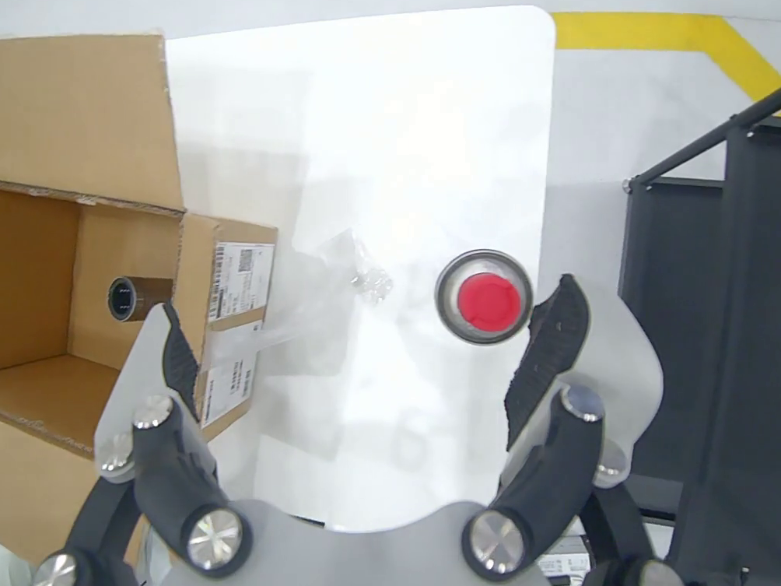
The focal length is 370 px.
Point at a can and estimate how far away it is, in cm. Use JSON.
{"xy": [482, 304], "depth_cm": 20.7}
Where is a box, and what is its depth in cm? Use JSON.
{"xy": [43, 114], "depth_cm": 27.5}
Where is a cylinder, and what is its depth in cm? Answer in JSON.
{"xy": [124, 298], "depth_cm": 40.6}
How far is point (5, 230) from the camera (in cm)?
40.9
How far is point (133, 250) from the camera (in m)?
0.479
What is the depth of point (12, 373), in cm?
43.0
